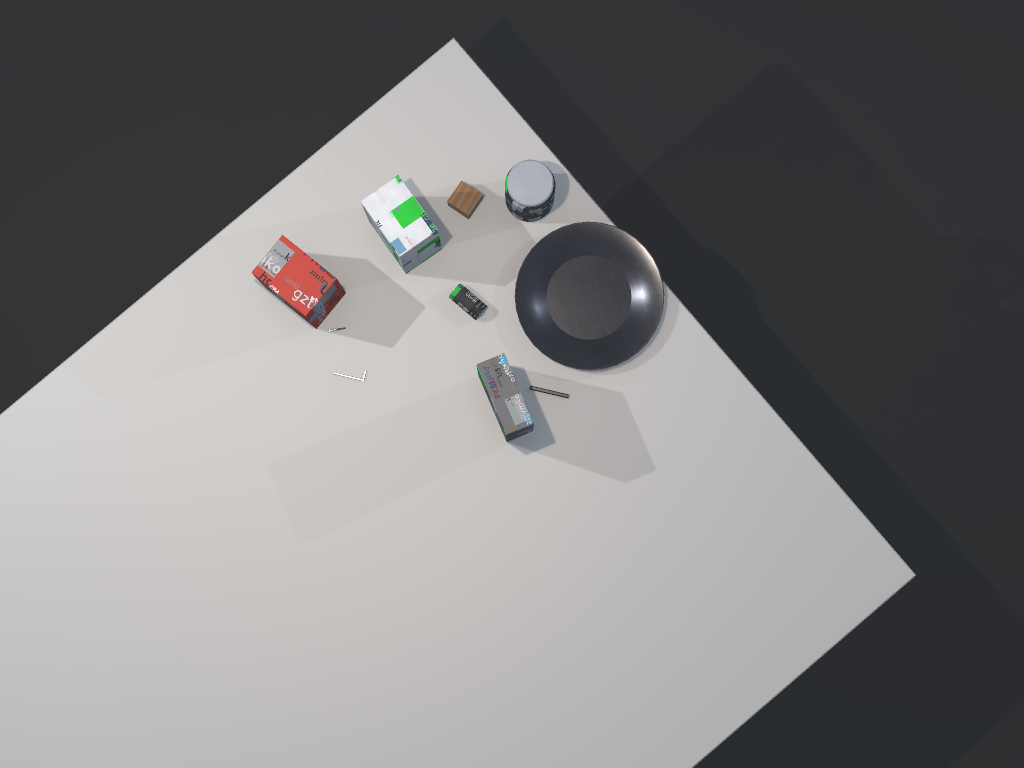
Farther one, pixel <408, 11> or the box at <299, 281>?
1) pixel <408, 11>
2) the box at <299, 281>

1) pixel <408, 11>

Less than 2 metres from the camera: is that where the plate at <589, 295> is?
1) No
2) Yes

1) No

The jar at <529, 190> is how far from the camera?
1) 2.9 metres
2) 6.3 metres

1) 2.9 metres

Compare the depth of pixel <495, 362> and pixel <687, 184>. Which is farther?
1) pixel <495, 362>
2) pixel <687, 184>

2) pixel <687, 184>

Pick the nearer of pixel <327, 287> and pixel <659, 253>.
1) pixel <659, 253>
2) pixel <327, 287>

2) pixel <327, 287>

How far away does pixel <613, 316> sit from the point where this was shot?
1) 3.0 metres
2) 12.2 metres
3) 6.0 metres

1) 3.0 metres

